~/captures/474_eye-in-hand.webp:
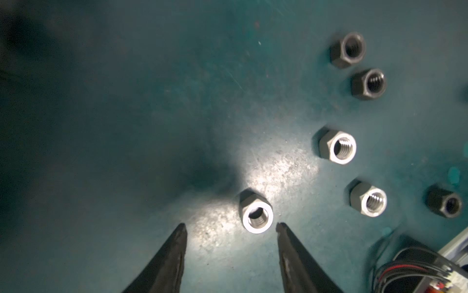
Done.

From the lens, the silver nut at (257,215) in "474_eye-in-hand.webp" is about 5.2 inches away.
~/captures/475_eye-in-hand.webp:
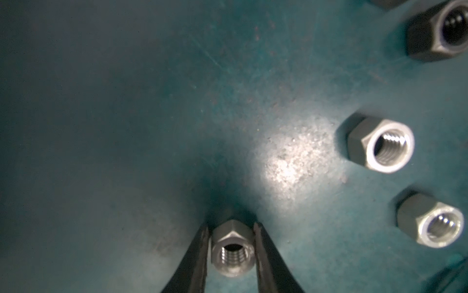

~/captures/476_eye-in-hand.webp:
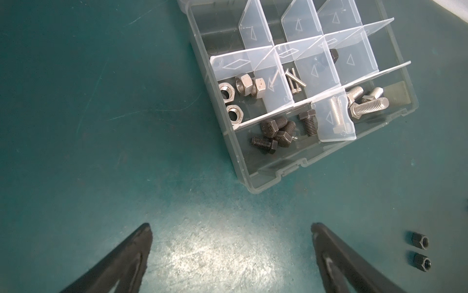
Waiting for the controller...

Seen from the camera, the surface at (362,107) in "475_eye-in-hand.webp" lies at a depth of 3.2 inches.
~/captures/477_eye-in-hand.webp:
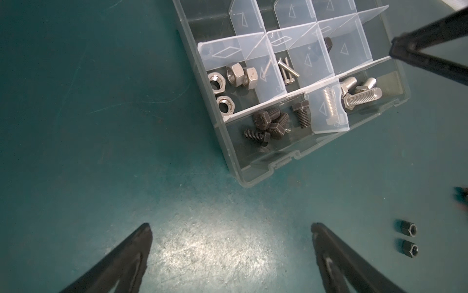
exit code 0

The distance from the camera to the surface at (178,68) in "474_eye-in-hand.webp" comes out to 4.6 inches.
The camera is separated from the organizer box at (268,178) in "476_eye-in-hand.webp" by 7.0 inches.
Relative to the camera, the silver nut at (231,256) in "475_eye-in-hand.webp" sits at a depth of 3.5 inches.
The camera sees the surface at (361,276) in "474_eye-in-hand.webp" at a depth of 6.1 inches.
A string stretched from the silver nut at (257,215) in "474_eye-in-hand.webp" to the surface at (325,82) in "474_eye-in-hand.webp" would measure 4.5 inches.
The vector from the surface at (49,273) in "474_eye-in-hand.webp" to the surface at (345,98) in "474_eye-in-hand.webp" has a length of 10.2 inches.
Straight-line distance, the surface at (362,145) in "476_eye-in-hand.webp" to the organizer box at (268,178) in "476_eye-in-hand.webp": 7.9 inches.
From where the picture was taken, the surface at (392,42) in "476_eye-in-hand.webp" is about 9.8 inches away.
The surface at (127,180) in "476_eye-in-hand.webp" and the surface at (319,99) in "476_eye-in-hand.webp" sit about 9.9 inches from each other.
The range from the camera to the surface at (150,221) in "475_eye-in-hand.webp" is 3.6 inches.
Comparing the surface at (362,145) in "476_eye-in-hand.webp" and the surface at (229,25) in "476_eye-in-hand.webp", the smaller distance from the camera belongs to the surface at (229,25) in "476_eye-in-hand.webp".
